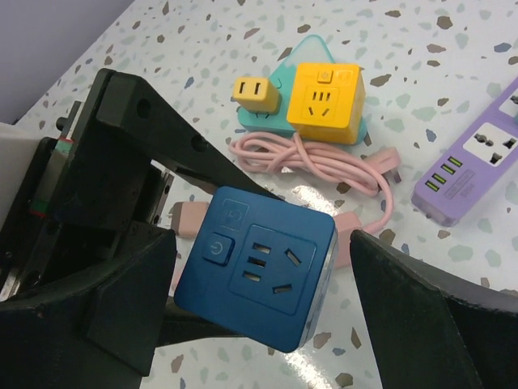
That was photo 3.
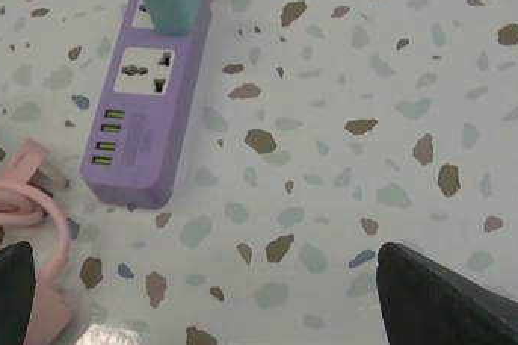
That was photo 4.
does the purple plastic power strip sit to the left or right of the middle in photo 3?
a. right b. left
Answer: a
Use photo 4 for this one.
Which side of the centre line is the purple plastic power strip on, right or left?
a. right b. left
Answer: b
